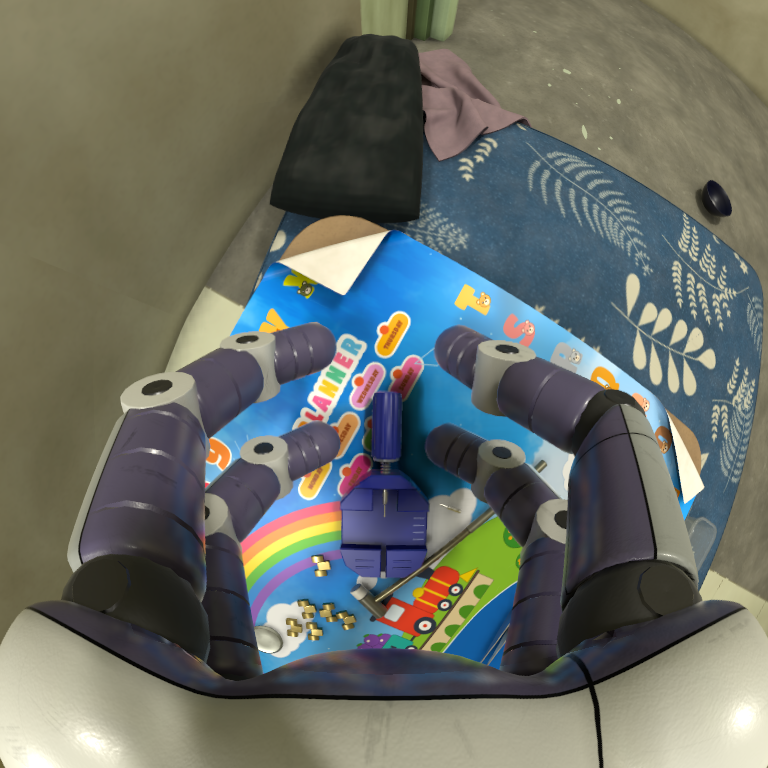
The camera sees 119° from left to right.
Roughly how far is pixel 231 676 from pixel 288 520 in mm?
161

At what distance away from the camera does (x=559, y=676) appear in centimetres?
3.7

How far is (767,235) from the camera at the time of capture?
24.62 inches

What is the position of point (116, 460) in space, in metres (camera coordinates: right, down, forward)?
(-0.065, 0.019, 0.073)

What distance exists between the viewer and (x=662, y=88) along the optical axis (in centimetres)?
64.1

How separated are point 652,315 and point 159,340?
2.791 feet

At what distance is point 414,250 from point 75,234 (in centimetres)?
37.1

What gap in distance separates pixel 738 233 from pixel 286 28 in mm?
1158

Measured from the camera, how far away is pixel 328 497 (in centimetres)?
23.8

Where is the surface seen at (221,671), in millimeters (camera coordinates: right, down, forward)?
(-47, 84, 78)

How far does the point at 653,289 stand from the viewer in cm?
52.1

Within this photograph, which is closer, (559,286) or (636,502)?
(636,502)

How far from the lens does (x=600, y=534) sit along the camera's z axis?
0.062m

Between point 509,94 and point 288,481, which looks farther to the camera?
point 509,94

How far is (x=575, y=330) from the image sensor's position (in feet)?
1.694

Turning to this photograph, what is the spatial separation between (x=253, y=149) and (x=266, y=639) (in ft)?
2.140

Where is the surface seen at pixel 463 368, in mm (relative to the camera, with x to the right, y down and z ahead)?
(36, -7, 163)

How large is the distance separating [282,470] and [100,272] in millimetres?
393

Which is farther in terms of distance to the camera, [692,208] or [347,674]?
[692,208]

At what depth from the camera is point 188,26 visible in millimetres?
226

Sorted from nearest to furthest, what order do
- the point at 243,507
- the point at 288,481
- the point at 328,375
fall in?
the point at 243,507 < the point at 288,481 < the point at 328,375

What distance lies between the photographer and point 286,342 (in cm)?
16.3

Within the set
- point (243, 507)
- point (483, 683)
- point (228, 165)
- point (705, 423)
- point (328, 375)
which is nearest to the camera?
point (483, 683)
